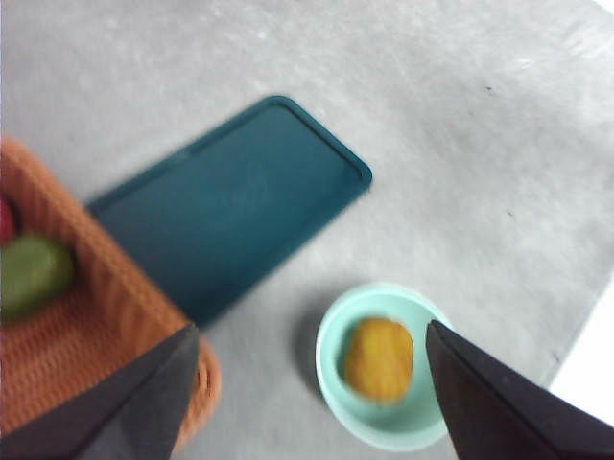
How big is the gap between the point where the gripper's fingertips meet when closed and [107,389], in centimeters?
5.5

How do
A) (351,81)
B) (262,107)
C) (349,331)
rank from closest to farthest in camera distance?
(349,331) → (262,107) → (351,81)

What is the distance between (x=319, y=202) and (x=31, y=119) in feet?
0.980

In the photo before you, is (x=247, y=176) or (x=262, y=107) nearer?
(x=247, y=176)

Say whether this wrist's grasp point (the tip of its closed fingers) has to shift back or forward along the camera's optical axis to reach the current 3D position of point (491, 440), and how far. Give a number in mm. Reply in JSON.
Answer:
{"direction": "back", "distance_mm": 37}

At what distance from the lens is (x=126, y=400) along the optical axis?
8.4cm

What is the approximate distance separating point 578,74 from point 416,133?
0.308m

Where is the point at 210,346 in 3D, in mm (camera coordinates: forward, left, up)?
(366, 87, -97)

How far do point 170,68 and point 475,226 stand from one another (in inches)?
15.19

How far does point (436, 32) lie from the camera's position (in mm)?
622

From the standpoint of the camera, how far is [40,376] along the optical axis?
321 mm

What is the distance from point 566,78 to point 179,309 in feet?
2.017

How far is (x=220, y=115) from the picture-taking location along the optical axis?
0.481 metres

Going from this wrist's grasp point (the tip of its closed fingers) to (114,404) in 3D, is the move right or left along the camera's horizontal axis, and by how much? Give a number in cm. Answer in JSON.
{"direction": "left", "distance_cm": 3.8}

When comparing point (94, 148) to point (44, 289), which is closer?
point (44, 289)

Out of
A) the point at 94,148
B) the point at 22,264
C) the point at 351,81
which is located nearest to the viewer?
the point at 22,264

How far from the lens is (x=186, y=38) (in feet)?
1.727

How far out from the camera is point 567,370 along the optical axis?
42.0 centimetres

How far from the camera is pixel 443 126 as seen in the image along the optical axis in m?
0.538

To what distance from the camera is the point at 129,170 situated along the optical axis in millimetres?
427

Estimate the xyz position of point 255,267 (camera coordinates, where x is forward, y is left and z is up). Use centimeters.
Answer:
(40.3, 5.4, -3.5)

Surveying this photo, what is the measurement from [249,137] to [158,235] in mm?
147

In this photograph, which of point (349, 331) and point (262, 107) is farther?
point (262, 107)

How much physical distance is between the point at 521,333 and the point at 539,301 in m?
0.045

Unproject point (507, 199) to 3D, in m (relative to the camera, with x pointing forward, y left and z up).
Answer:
(0.503, -0.222, 0.036)

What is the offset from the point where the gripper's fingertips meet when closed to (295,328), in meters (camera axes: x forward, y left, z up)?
(0.265, 0.018, -0.058)

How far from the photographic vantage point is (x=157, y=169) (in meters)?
0.429
